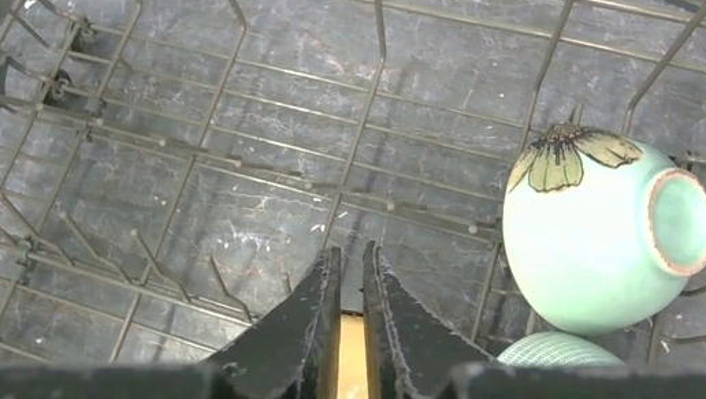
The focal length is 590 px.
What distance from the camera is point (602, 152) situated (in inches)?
11.71

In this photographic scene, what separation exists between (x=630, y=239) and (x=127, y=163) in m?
0.357

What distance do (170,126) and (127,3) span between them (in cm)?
12.3

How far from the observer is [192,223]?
1.439 ft

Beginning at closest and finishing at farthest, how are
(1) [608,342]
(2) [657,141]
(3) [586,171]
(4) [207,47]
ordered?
1. (3) [586,171]
2. (1) [608,342]
3. (2) [657,141]
4. (4) [207,47]

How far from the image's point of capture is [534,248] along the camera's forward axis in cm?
30.1

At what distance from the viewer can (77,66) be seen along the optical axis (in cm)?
48.7

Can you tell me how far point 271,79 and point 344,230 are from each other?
0.135 meters

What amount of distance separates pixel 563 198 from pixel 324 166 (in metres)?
0.194

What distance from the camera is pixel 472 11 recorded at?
0.459 meters

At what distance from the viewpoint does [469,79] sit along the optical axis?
443 mm

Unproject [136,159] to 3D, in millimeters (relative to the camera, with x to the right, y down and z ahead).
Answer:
(-168, -31, 458)

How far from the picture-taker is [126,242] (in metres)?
0.441

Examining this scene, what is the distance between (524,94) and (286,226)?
0.657 feet

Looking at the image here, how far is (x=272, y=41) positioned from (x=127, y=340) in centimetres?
25.1

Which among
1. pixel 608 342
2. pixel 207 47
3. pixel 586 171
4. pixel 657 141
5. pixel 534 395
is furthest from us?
pixel 207 47

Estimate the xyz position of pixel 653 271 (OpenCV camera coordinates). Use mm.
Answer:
(144, 34, 281)

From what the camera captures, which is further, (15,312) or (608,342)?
(15,312)

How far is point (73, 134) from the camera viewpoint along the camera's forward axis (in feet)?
1.544

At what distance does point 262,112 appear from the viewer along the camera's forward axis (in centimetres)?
45.6

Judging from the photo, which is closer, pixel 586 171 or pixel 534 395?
pixel 534 395

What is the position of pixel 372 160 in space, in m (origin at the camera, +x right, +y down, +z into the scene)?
(0.015, -0.029, 0.436)

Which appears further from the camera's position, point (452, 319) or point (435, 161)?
point (435, 161)
